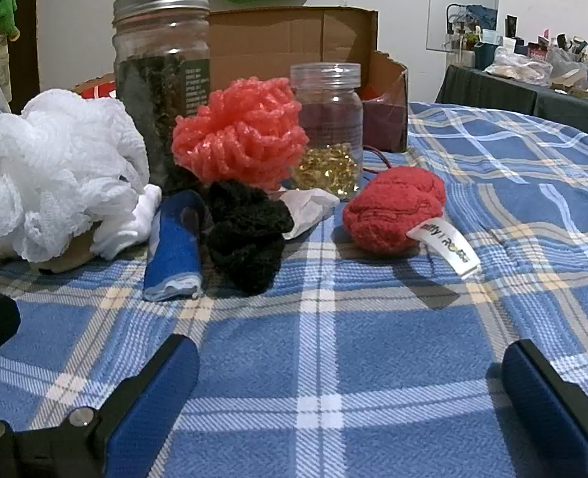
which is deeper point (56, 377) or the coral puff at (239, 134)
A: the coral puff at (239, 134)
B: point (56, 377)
A

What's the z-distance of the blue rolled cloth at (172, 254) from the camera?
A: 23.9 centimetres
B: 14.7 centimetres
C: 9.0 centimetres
B

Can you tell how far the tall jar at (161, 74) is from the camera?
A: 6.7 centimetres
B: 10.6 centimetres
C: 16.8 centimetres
C

